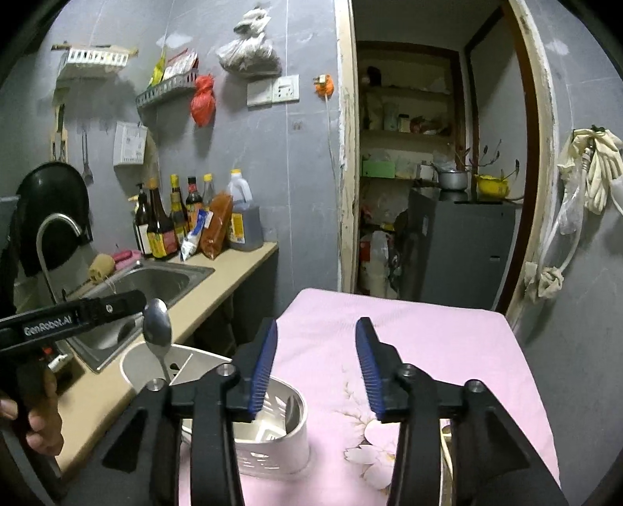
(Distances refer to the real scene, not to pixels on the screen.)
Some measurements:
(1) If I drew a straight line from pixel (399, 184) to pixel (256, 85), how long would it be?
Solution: I'd say 1485 mm.
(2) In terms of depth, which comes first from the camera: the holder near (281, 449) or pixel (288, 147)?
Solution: It's the holder near (281, 449).
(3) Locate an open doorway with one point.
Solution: (430, 175)
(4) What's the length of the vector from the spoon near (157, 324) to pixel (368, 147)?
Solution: Straight line: 1968 mm.
